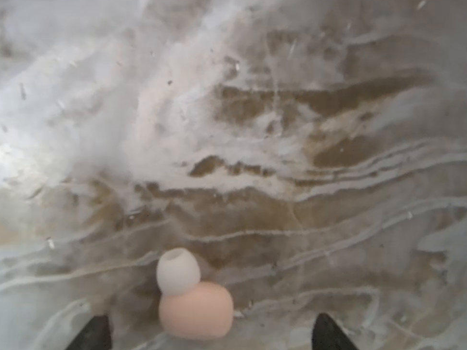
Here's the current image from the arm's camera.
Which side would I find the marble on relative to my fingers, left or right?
Right
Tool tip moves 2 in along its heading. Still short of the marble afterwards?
No
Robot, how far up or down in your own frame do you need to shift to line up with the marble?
Up 2.5 in
